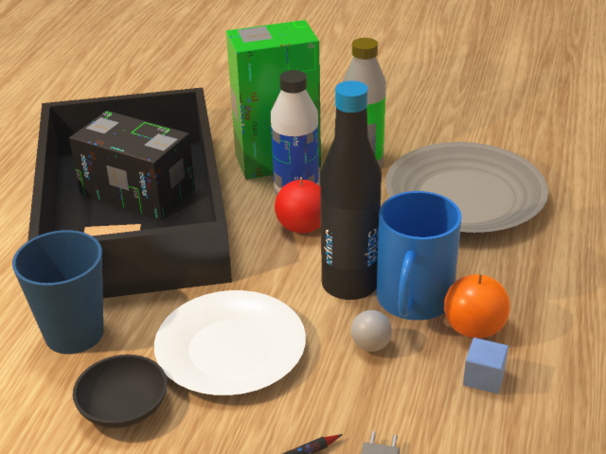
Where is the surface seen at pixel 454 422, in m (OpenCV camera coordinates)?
(0.135, 0.175, 0.862)

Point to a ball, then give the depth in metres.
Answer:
(371, 330), 0.911 metres

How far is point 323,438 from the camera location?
837 millimetres

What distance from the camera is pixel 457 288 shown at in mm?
928

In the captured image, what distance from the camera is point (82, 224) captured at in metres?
1.110

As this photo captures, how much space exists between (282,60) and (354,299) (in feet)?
0.967

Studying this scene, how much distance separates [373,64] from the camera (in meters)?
1.113

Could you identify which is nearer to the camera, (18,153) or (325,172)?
(325,172)

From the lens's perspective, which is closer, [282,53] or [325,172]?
[325,172]

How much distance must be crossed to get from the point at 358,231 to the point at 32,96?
2.085 ft

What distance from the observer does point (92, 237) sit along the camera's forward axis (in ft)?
3.049

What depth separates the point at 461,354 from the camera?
0.931m

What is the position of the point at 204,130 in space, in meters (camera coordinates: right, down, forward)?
(-0.115, -0.114, 1.134)

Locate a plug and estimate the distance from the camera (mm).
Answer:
[380, 448], 817 mm

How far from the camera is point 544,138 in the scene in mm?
1244

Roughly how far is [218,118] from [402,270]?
48.8 centimetres

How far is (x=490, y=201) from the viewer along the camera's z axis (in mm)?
1126

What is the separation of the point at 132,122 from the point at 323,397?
0.435 metres

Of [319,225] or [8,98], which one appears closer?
[319,225]
